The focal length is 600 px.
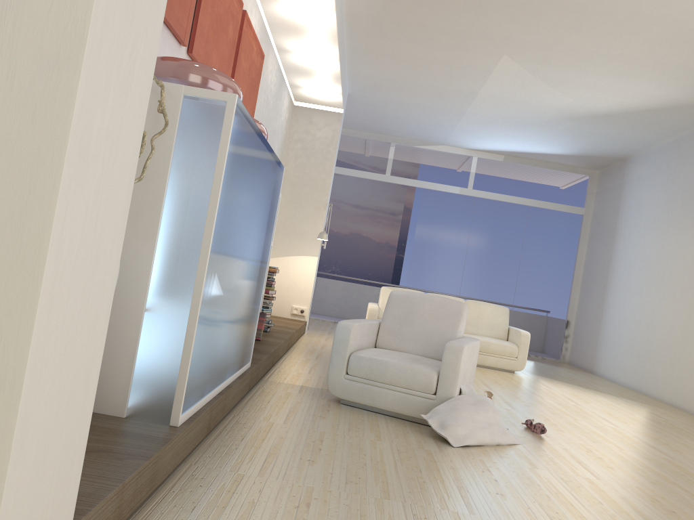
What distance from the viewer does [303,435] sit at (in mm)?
3247

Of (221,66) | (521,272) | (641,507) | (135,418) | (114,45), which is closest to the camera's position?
(114,45)

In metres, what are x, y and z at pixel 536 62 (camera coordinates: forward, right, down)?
(6.67, 2.10, -2.19)

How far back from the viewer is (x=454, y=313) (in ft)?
15.1

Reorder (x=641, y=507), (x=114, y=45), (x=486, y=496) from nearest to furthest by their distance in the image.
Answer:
(x=114, y=45)
(x=486, y=496)
(x=641, y=507)

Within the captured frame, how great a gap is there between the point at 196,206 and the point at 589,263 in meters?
9.62

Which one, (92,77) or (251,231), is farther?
(251,231)

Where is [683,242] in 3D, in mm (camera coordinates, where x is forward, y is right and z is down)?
(7721, 4323, -231)

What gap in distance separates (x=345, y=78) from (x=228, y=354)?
5.64 m

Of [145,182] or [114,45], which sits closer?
[114,45]

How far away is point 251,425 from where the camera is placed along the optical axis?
327cm

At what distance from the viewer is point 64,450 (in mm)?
1365

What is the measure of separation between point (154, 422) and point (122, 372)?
0.80 feet

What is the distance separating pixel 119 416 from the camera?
2460mm

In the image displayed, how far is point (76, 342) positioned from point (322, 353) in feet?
17.8

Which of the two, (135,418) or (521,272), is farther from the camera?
(521,272)

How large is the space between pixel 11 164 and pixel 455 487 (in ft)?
7.77

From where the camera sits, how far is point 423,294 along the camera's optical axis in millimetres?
4755

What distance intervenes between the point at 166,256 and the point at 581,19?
4.74 meters

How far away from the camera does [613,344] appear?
30.3ft

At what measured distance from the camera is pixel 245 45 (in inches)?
201

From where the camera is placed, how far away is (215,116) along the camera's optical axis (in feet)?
8.20

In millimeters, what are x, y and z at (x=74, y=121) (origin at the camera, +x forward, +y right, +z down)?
(1159, -526, -267)
